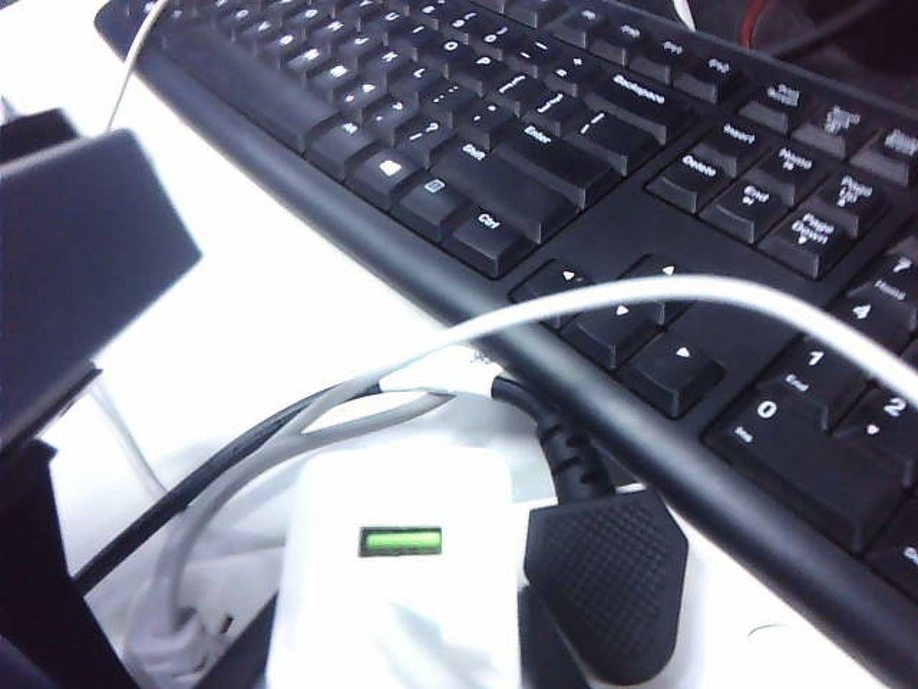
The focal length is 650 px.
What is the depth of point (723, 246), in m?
0.181
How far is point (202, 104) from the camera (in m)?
0.267
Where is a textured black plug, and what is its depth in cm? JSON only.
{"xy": [603, 582], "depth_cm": 13.6}
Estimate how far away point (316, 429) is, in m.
0.195
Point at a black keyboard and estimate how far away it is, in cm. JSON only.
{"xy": [603, 160], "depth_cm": 20.6}
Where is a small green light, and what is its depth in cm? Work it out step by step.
Position in the image: (399, 540)
Endpoints: (358, 542), (442, 540)
Size in pixels = √((442 − 358)² + (542 − 540)²) = 84 px
True size ≈ 1.2 cm
Depth = focal length × true size ÷ size in pixels = 650 × 1.2 ÷ 84 = 9.3 cm
